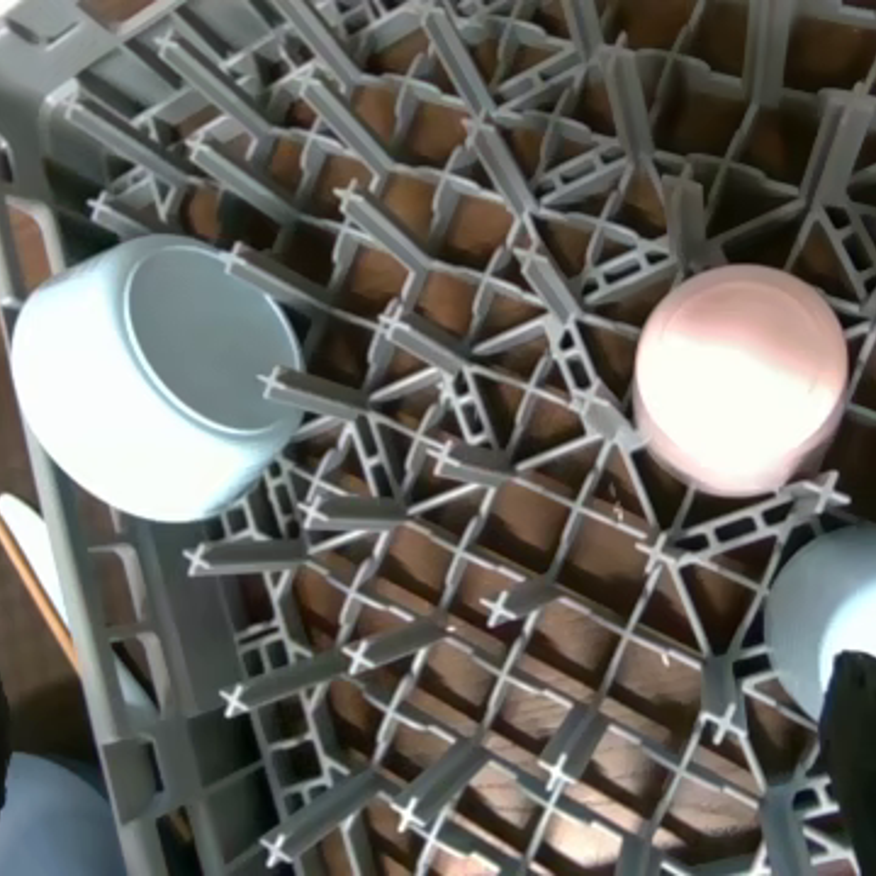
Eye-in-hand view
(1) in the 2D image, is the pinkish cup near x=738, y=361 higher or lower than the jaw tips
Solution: higher
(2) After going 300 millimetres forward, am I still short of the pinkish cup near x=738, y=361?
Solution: no
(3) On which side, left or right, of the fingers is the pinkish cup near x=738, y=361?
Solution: right
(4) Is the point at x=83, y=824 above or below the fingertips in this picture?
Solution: below
